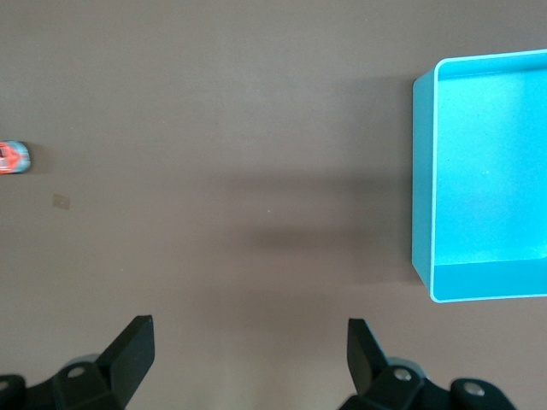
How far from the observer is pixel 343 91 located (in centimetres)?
50.0

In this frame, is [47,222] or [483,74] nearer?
[483,74]

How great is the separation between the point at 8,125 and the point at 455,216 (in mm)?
739

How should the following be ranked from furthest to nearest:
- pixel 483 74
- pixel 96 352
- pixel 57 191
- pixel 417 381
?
pixel 96 352 → pixel 57 191 → pixel 483 74 → pixel 417 381

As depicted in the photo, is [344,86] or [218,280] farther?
[218,280]

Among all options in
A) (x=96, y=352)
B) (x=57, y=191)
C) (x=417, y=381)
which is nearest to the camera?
(x=417, y=381)

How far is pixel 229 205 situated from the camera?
545mm

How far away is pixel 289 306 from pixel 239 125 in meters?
0.319

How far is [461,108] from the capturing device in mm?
497

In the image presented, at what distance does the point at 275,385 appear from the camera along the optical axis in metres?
0.616

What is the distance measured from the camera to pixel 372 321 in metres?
0.580

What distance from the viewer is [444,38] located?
0.478 meters

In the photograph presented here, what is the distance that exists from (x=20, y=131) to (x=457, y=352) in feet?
2.743

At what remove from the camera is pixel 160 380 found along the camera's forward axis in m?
0.623

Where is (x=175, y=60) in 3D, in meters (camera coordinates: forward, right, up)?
(0.499, -0.152, 0.222)

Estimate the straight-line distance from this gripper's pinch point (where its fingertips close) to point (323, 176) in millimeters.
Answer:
390

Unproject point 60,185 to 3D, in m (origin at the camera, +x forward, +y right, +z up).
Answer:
(0.549, -0.360, 0.034)

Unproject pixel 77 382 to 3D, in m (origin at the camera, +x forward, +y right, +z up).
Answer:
(0.101, -0.061, -0.054)

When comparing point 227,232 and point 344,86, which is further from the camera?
point 227,232

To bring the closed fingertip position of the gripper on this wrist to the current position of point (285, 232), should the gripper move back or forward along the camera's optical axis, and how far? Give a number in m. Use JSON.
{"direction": "forward", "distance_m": 0.387}

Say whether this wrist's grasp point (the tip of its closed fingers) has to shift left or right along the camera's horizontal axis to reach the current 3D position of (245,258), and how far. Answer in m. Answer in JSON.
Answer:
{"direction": "left", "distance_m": 0.040}

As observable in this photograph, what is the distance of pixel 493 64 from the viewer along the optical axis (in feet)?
1.419

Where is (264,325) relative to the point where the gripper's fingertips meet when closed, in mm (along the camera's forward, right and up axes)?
(426, -9, -154)

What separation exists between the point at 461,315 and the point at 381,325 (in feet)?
0.453

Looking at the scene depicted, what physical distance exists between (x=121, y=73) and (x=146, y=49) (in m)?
0.054

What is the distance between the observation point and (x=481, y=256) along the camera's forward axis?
54.5 cm

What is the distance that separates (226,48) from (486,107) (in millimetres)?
403
